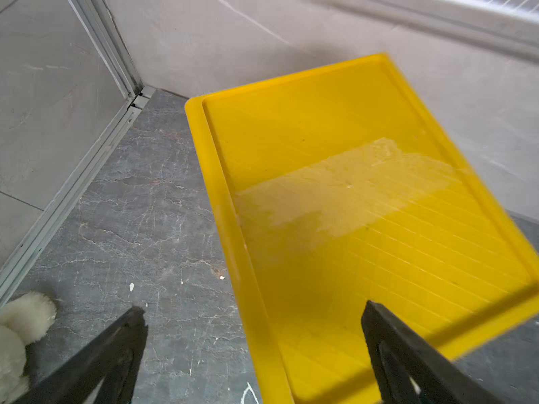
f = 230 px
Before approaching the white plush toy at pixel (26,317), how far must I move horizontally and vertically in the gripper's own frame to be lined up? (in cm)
28.9 left and 17.2 down
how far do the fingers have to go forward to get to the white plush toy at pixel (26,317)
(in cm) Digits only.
12.6
